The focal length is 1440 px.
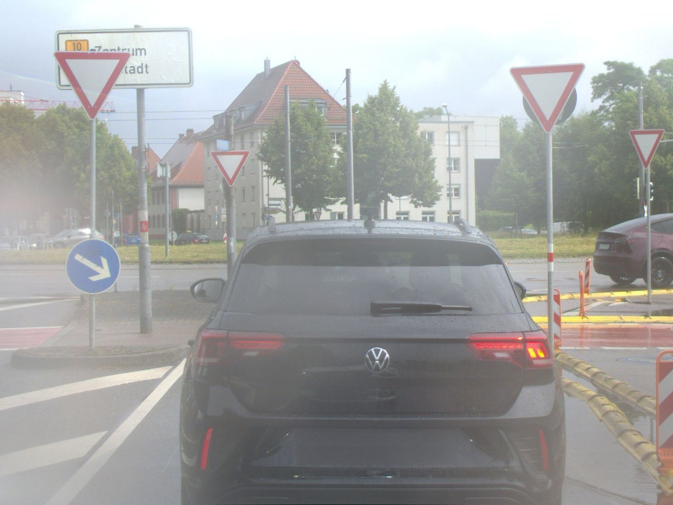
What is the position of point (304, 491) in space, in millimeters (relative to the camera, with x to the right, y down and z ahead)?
(-136, 998, 6060)

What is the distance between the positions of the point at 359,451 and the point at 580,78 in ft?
33.3

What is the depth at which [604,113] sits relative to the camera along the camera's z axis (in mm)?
15433

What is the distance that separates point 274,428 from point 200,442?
1.05ft

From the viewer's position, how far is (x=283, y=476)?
238 inches

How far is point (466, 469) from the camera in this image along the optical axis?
6062 millimetres

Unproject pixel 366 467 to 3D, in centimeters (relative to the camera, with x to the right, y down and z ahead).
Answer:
(12, 87, 587)

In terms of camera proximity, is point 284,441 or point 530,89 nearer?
point 284,441

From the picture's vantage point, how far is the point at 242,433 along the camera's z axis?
241 inches

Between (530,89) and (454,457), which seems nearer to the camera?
(454,457)

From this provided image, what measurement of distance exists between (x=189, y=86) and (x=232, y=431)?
14.0 metres

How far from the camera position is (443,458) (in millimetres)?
6129

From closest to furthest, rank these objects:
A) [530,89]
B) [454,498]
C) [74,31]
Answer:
[454,498]
[530,89]
[74,31]

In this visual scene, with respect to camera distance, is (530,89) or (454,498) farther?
(530,89)

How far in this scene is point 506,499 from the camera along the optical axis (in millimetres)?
6048

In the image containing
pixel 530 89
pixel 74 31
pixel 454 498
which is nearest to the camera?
pixel 454 498

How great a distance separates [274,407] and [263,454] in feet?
0.66

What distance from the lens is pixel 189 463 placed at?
605cm

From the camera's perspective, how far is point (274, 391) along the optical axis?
6120 mm

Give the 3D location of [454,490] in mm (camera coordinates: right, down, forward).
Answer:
(490, 982, 5993)

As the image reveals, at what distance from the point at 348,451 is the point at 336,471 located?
0.44 feet

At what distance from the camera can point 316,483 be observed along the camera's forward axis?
605cm

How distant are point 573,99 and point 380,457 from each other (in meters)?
10.1
